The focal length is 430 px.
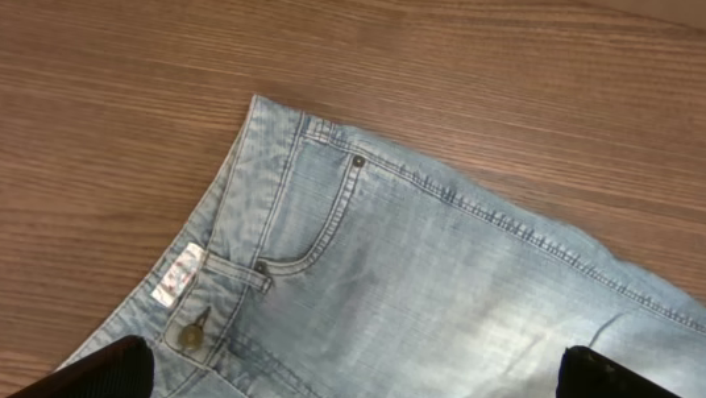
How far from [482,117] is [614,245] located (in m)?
0.16

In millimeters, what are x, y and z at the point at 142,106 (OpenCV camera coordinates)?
(-168, -74, 345)

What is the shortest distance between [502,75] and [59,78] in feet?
1.19

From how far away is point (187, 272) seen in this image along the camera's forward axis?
0.34 meters

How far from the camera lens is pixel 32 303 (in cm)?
32.7

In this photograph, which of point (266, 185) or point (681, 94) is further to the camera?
point (681, 94)

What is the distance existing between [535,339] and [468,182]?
0.466 ft

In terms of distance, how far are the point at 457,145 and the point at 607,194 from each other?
139 mm

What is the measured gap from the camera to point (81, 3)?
0.35m

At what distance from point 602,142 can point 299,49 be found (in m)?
0.27

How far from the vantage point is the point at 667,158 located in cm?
37.2

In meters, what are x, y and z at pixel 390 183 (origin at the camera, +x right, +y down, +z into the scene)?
(0.031, -0.012, 0.353)

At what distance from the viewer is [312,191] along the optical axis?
0.35 metres

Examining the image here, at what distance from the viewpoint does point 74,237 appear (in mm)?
333

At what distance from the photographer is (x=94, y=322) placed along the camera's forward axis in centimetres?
32.8

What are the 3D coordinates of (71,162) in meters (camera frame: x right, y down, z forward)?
(-0.221, -0.028, 0.338)

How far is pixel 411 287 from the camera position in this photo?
347 mm

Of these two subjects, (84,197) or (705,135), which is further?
(705,135)

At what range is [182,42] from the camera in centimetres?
35.1

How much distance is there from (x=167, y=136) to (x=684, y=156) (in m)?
0.44

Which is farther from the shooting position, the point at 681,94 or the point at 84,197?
the point at 681,94
